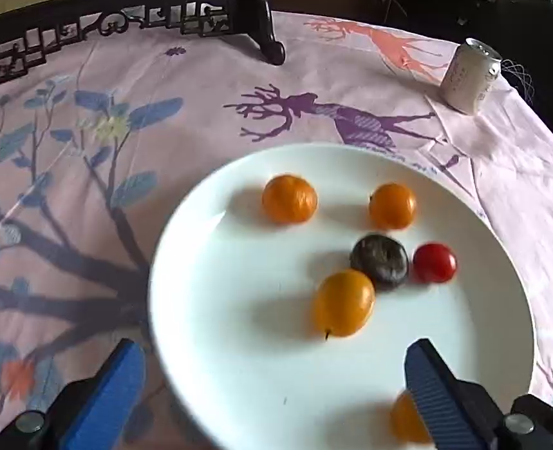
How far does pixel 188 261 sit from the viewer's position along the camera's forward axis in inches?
9.24

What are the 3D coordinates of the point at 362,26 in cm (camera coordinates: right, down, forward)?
(14.7, -33.9, 60.3)

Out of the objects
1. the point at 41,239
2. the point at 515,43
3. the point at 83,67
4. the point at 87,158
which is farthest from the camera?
the point at 515,43

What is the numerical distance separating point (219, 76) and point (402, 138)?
0.681 feet

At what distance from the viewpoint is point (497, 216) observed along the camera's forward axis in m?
0.337

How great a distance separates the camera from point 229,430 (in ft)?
0.552

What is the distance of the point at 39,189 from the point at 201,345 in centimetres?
19.3

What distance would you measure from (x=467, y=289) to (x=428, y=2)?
102.7 cm

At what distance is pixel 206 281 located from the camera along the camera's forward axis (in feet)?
0.781

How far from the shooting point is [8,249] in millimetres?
240

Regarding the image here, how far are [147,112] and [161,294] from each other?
0.695 ft

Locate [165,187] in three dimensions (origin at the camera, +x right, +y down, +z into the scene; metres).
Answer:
(-0.085, -0.029, 0.296)

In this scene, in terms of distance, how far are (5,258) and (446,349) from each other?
315mm

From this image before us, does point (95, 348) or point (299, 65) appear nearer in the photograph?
point (95, 348)

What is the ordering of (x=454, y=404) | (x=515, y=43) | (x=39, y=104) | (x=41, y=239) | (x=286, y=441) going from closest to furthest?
(x=454, y=404) < (x=286, y=441) < (x=41, y=239) < (x=39, y=104) < (x=515, y=43)

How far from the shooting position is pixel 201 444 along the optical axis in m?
0.185

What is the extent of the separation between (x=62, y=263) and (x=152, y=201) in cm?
8.2

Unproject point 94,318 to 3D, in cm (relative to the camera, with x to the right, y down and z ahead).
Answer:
(-11.2, 5.7, 22.1)

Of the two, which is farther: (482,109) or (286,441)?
(482,109)

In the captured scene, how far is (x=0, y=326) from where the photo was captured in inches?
7.99

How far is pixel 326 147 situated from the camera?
0.305m

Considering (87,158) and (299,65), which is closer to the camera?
(87,158)

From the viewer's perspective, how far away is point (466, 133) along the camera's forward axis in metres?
0.425
